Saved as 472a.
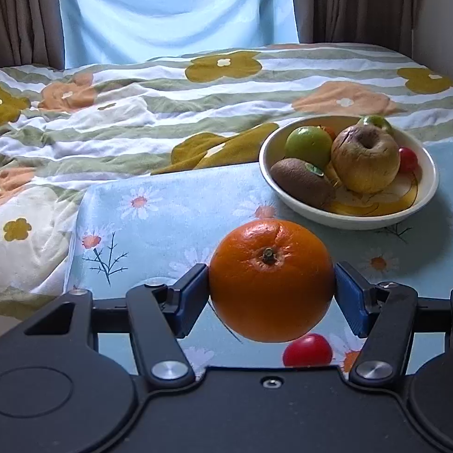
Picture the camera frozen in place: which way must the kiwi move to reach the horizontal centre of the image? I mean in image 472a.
Left

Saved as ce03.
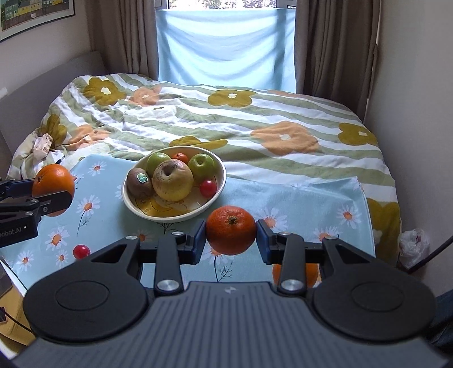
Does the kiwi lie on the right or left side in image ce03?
Left

